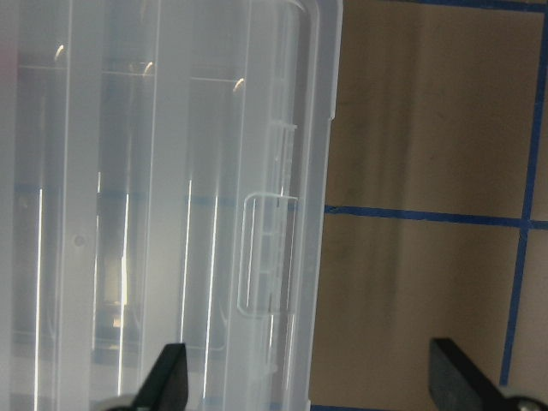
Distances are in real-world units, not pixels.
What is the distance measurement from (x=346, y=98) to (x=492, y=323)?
30.9cm

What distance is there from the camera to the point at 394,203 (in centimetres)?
45.0

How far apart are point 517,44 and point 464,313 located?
307 mm

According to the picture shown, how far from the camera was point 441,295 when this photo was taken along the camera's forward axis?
18.09 inches

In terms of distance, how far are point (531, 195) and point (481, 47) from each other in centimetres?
17.4

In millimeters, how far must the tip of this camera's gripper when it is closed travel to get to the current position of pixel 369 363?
347

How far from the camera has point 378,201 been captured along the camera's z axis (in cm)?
45.0

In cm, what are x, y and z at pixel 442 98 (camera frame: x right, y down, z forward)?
(18.4, -11.9, 43.9)

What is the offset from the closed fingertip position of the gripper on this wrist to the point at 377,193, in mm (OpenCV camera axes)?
(103, -71, 289)

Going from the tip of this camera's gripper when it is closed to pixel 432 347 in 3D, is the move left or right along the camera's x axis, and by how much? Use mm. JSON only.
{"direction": "right", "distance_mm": 44}

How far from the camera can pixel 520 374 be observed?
46.7 cm

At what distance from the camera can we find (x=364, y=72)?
1.435 feet

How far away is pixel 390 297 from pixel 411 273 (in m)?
0.037

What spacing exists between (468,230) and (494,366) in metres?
0.166

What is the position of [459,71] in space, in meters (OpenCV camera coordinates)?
(0.202, -0.147, 0.437)

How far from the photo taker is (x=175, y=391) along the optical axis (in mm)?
130

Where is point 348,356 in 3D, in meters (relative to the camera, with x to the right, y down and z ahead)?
(0.086, 0.177, 0.467)

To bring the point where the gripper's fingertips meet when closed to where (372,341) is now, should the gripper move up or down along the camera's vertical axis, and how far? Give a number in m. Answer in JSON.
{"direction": "down", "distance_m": 0.101}

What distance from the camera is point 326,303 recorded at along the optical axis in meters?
0.461

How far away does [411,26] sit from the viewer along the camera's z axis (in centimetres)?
43.3

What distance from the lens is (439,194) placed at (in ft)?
1.473

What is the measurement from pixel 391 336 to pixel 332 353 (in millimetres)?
72
